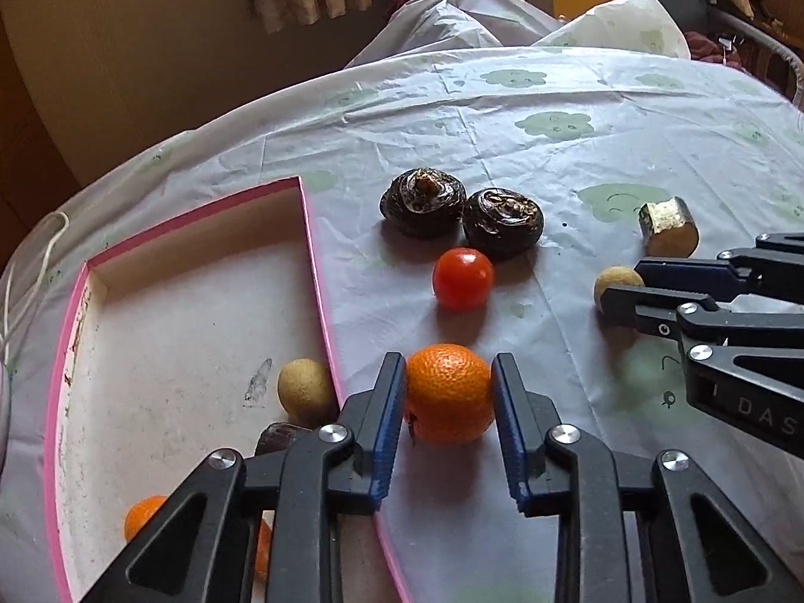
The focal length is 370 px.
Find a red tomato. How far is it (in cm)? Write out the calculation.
Position in the image: (463, 287)
Edge pixels: (463, 247), (463, 312)
Apparent span = 312 - 247 = 65 px
Actual span: about 3.0 cm
Depth = focal length * actual span / apparent span = 370 * 3.0 / 65 = 17.1 cm
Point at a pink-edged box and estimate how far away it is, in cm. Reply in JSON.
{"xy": [186, 315], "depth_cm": 17.7}
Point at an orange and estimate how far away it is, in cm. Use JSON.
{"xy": [451, 399], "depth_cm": 11.3}
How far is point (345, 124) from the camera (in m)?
0.290
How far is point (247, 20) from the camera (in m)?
0.801
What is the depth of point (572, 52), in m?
0.395
